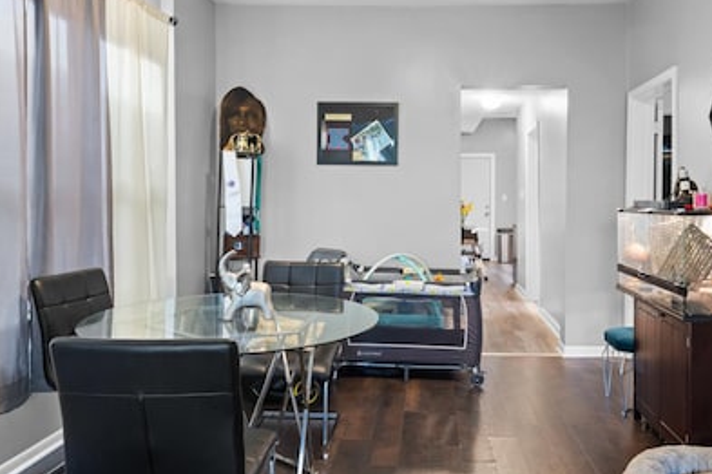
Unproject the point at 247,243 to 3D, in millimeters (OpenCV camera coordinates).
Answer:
(-812, 40, 4490)

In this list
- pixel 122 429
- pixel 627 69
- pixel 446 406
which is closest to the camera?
pixel 122 429

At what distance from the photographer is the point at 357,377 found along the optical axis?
415 cm

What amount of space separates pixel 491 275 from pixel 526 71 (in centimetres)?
519

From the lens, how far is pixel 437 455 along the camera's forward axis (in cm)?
284

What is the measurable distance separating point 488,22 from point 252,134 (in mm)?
2118

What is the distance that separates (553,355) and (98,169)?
3549 mm

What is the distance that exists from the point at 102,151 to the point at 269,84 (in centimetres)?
192

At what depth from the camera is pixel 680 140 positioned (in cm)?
336

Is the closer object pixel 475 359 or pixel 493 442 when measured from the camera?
pixel 493 442

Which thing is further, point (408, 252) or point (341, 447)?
point (408, 252)

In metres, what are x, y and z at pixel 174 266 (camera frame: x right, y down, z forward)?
(-1.25, 0.20, 4.20)

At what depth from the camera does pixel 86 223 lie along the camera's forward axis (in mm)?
3071

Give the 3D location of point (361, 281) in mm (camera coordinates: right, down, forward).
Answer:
(51, 290, 3827)

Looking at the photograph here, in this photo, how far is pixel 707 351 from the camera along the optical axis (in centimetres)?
238

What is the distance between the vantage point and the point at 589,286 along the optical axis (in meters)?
4.46

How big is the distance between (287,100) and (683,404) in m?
3.63

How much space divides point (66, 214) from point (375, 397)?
80.9 inches

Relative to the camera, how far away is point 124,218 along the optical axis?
11.2 feet

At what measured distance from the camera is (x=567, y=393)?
12.1 feet

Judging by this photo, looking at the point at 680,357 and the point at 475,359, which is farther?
the point at 475,359

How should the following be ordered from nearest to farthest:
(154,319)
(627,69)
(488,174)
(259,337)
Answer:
(259,337) → (154,319) → (627,69) → (488,174)

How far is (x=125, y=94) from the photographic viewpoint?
3.38 meters
